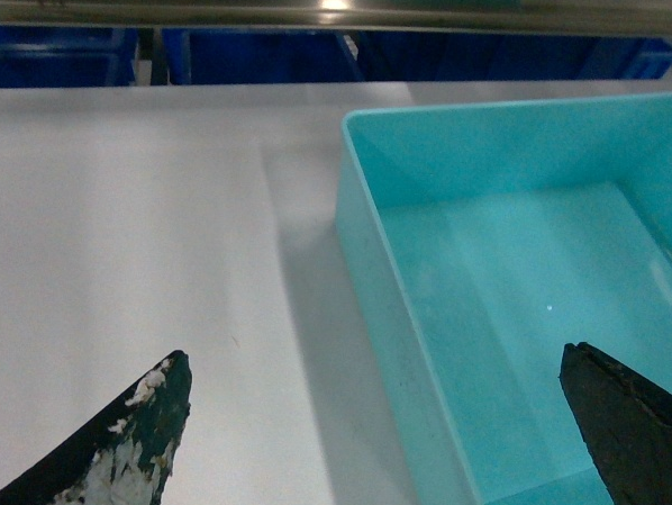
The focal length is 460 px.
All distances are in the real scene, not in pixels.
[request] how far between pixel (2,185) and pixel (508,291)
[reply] About 387 mm.
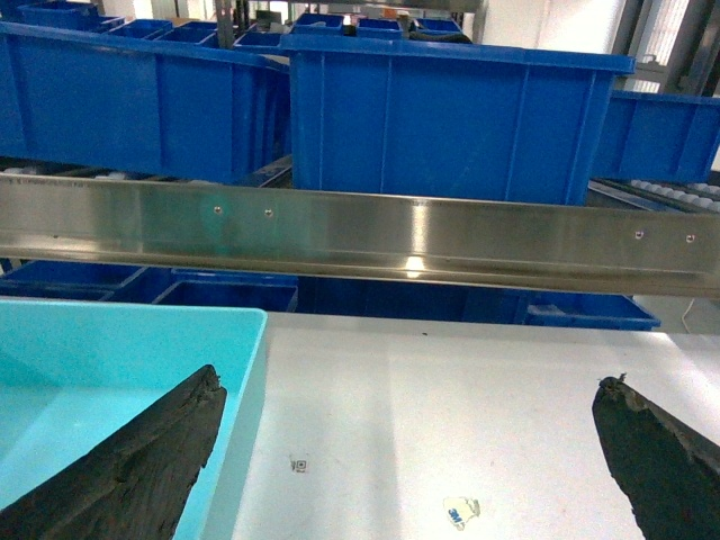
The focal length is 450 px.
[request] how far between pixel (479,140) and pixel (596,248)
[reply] About 180 mm.
